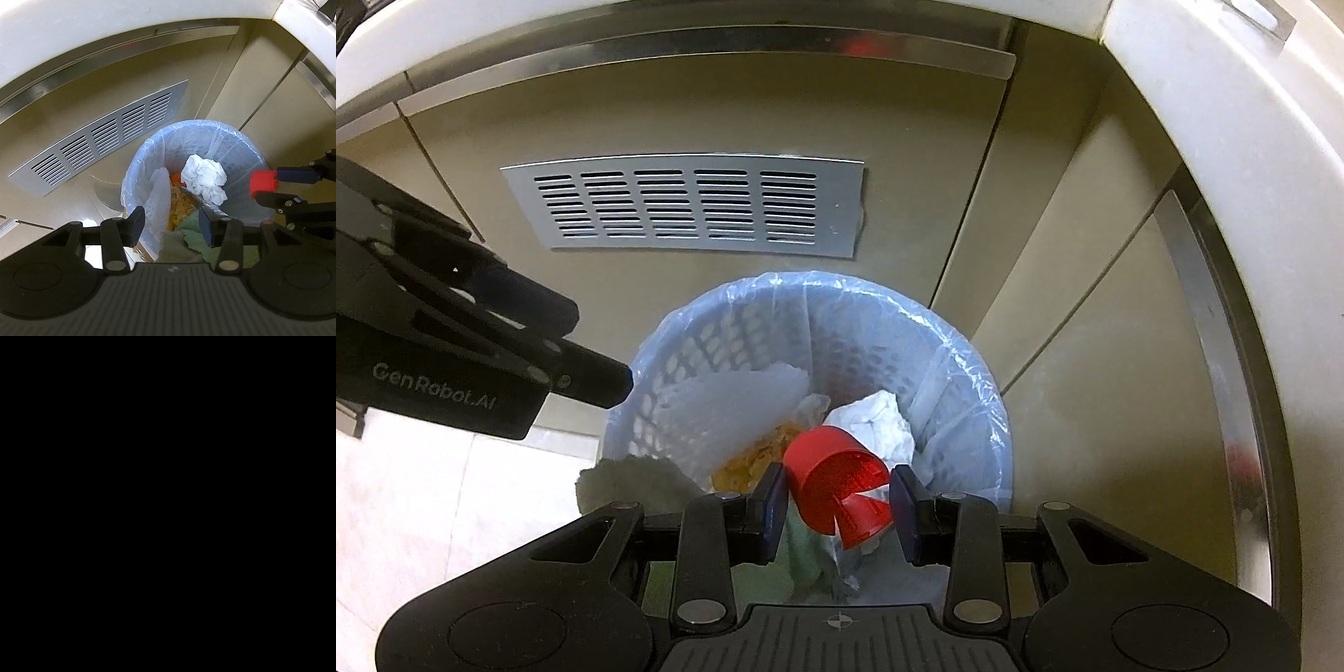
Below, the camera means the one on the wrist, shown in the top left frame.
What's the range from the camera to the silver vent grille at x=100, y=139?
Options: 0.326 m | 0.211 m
0.211 m
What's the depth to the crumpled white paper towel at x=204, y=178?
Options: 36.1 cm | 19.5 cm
36.1 cm
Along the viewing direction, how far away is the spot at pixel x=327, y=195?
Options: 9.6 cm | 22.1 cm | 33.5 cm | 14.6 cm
22.1 cm
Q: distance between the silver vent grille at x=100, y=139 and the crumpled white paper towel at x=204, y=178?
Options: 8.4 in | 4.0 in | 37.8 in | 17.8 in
8.4 in
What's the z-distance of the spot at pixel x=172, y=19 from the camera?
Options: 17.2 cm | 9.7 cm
9.7 cm
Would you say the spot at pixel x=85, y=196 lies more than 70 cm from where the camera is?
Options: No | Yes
No
